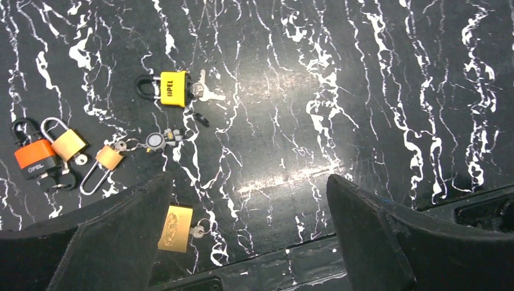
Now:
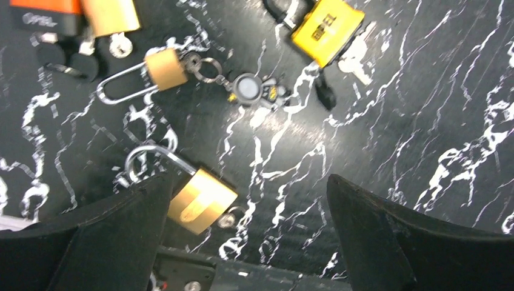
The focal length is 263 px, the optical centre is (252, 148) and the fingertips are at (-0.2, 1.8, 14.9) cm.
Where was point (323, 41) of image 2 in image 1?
[175, 94]
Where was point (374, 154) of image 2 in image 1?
[262, 133]
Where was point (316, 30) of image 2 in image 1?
[167, 92]
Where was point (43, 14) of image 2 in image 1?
[36, 164]
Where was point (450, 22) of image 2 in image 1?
[242, 45]
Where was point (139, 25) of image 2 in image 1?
[85, 143]
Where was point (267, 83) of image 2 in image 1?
[165, 132]
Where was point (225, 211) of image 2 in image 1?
[193, 225]
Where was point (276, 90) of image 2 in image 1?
[172, 132]
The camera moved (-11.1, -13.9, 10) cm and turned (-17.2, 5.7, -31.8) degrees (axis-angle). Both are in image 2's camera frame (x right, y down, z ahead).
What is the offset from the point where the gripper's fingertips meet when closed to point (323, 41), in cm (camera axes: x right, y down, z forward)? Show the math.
Same point in image 1: (175, 94)
Lens distortion: small
Without the rotation = (175, 94) rotated by (17.2, -5.7, 31.8) degrees = (205, -44)
Shift in x = 205 - 323 = -118 px
Pixels from centre = 205 - 252 = -47 px
Depth = (focal length · move right - pixels from centre · move ahead) / shift = (263 · (-11.1) - (-47) · 10) / (-118) = (-2919.3 - (-470)) / (-118) = -2449.3 / (-118) = 20.8 cm
Right of the camera = (x - centre x) · depth / focal length = (323 - 252) · 20.8 / 263 = 5.6 cm
Down from the camera = (y - centre y) · depth / focal length = (41 - 148) · 20.8 / 263 = -8.5 cm
From the fingertips = (right, down, depth) - fingertips = (5.6, -8.5, 20.8) - (-0.2, 1.8, 14.9) = (5.8, -10.3, 5.9) cm
Would closing now pinch that exact spot? no
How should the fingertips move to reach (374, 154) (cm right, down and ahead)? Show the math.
Same point in image 1: (262, 133)
Lens distortion: small
Without the rotation = (262, 133) rotated by (17.2, -5.7, 31.8) degrees = (266, 55)
Shift in x = 266 - 374 = -108 px
Pixels from centre = 266 - 252 = 14 px
Depth = (focal length · move right - pixels from centre · move ahead) / shift = (263 · (-11.1) - 14 · 10) / (-108) = (-2919.3 - 140) / (-108) = -3059.3 / (-108) = 28.3 cm
Right of the camera = (x - centre x) · depth / focal length = (374 - 252) · 28.3 / 263 = 13.1 cm
Down from the camera = (y - centre y) · depth / focal length = (154 - 148) · 28.3 / 263 = 0.6 cm
From the fingertips = (right, down, depth) - fingertips = (13.1, 0.6, 28.3) - (-0.2, 1.8, 14.9) = (13.3, -1.2, 13.4) cm
Would closing now pinch that exact spot? no
